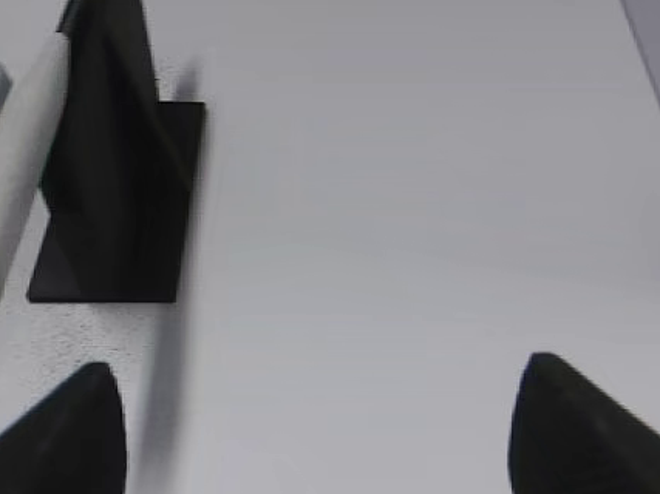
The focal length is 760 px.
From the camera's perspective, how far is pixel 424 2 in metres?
0.582

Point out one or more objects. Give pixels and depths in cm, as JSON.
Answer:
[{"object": "stand", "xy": [119, 153], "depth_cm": 39.8}, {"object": "knife", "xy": [8, 182], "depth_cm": 26.7}]

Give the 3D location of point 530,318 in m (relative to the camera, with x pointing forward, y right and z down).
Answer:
(0.411, 0.109, 0.039)

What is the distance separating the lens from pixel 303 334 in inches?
15.80

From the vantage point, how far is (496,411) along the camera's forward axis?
1.238ft

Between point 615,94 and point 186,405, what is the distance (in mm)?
355

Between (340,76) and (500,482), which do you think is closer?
(500,482)

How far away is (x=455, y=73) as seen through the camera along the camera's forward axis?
20.99 inches

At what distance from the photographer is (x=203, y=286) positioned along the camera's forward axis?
0.419 meters

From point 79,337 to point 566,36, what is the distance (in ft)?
1.311

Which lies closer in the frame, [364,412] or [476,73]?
[364,412]

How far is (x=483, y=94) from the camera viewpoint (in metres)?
0.520

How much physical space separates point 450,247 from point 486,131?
0.101 m

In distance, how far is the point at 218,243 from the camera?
43.7 centimetres

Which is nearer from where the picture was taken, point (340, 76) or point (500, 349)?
point (500, 349)

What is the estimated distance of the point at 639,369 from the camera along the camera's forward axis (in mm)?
394

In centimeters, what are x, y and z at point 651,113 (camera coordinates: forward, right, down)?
(51.2, 21.5, -8.9)

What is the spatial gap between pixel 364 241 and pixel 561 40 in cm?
23.9
